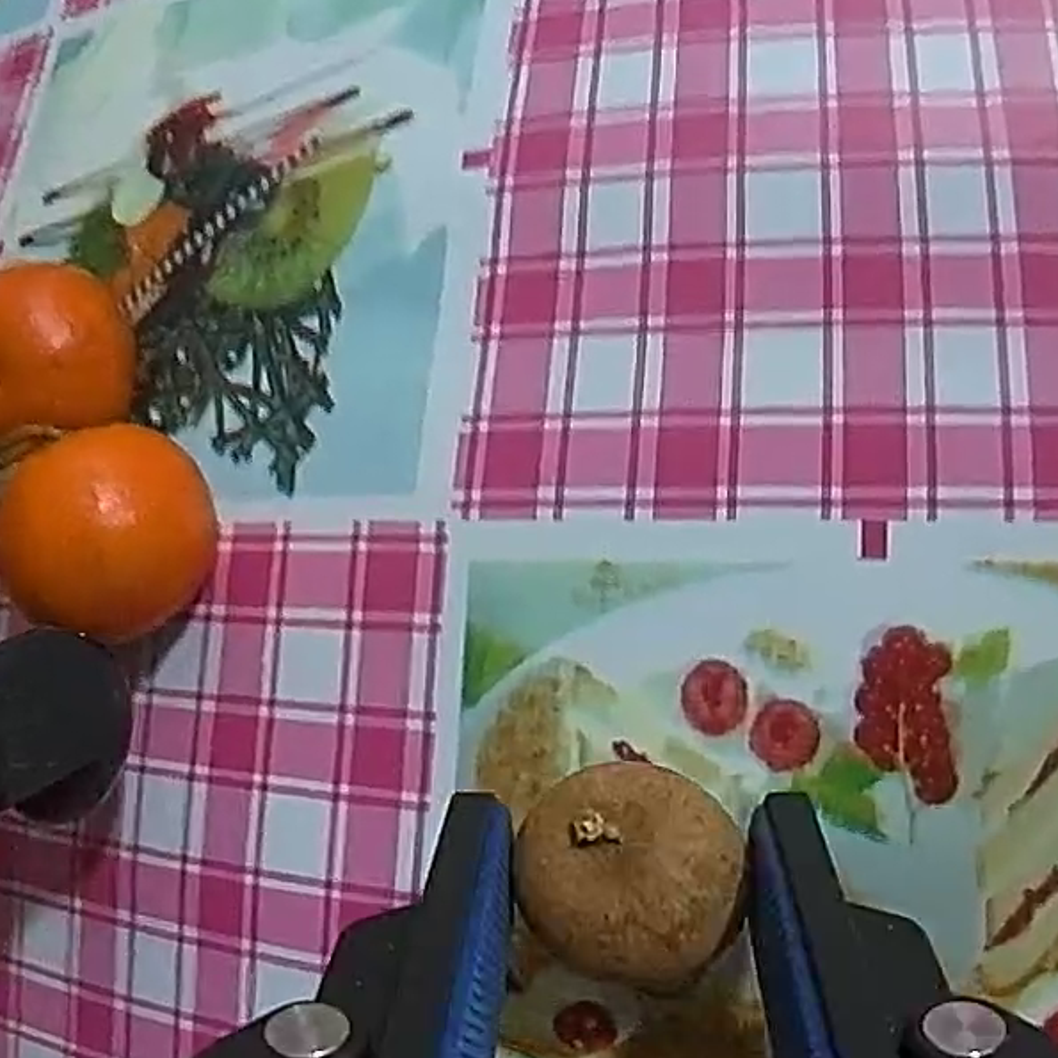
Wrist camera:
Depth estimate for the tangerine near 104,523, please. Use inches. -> Looks like 5.6in.
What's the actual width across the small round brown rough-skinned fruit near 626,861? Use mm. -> My estimate is 24mm.
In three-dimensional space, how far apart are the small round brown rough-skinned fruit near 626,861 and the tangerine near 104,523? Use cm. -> Estimated: 8.7cm.
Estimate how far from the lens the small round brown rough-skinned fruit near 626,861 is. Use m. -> It's about 0.109m away.
